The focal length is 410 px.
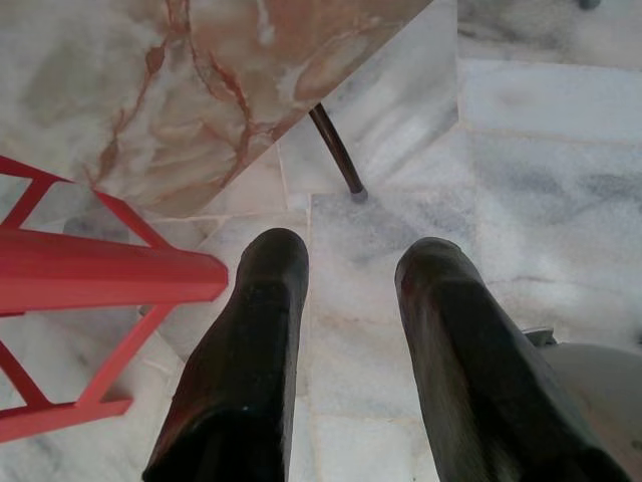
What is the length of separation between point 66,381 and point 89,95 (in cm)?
69.1

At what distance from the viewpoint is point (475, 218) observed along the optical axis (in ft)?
2.09

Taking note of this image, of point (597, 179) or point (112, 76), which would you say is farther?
point (597, 179)

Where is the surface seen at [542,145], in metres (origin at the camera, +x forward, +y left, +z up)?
(0.632, -0.340, 0.154)

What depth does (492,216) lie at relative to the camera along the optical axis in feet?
2.08

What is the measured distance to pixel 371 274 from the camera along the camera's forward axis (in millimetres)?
658

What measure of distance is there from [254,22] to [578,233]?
54.8cm

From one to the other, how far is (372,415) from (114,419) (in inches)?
18.54

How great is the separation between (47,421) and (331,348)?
1.380 ft

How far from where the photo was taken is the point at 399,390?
0.63m

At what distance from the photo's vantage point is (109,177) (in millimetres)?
347

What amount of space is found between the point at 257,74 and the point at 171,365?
552 millimetres

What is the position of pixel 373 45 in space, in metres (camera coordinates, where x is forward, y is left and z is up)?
(0.438, -0.052, 0.215)

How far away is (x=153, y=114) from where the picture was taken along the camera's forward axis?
0.33 meters

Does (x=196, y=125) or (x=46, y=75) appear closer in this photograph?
(x=46, y=75)

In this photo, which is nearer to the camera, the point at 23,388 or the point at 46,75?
the point at 46,75

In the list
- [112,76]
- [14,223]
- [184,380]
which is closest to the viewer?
[184,380]

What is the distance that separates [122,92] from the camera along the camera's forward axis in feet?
0.96

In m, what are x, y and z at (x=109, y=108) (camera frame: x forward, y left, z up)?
(0.297, 0.160, 0.099)

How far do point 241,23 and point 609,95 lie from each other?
1.956 ft

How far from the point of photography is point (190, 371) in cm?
6.5

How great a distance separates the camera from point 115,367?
0.61 metres

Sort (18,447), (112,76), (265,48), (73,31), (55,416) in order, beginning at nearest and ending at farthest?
1. (73,31)
2. (112,76)
3. (265,48)
4. (55,416)
5. (18,447)
